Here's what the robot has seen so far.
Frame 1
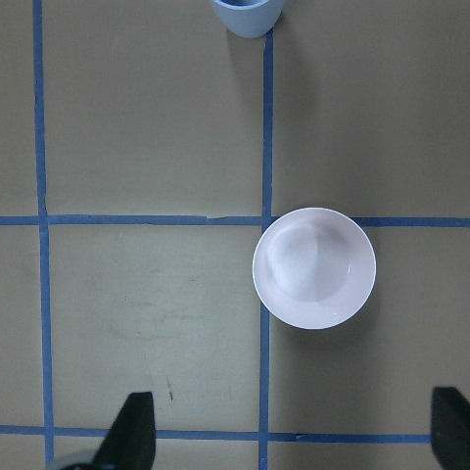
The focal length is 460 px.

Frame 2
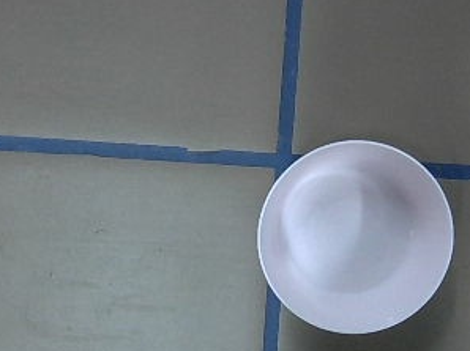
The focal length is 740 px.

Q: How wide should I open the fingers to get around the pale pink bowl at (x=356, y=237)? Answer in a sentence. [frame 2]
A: I'd say 120 mm.
